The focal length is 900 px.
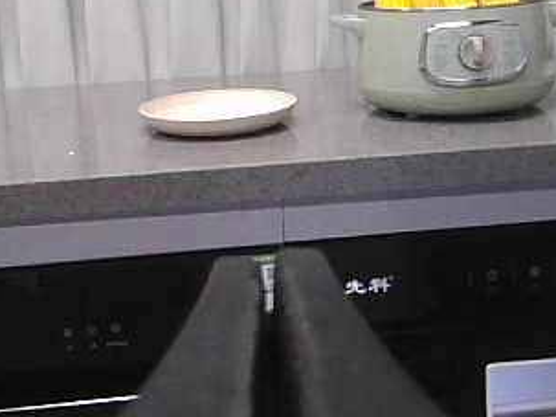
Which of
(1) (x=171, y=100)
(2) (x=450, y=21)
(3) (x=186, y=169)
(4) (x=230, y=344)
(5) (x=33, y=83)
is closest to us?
(4) (x=230, y=344)

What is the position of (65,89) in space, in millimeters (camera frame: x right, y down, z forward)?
(-343, -191, 1456)

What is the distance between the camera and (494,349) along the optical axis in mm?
1021

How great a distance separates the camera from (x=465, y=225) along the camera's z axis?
0.974 metres

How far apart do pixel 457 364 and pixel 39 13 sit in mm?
883

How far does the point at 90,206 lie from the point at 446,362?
41.5 centimetres

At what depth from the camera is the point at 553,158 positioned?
953 millimetres

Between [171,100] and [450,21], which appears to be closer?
[450,21]

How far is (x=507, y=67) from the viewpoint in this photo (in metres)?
1.025

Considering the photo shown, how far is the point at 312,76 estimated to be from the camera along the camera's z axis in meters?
1.448

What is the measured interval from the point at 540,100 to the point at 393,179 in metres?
0.328

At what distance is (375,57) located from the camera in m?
1.085

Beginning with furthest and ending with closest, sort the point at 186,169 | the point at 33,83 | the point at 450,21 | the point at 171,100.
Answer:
the point at 33,83, the point at 171,100, the point at 450,21, the point at 186,169

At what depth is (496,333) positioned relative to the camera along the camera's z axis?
101.5cm

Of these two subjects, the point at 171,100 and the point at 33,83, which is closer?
the point at 171,100

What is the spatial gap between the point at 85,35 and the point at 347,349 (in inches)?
58.44

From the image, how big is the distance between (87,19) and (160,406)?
1.474 metres

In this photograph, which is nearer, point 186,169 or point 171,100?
point 186,169

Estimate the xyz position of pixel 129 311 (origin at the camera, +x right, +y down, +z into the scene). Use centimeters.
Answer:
(-15.4, 10.5, 96.6)

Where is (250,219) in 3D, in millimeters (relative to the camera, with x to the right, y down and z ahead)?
(-29, 11, 950)

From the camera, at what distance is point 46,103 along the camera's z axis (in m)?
1.346

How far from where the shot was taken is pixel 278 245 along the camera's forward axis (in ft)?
3.158

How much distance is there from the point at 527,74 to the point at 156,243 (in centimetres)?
46.1
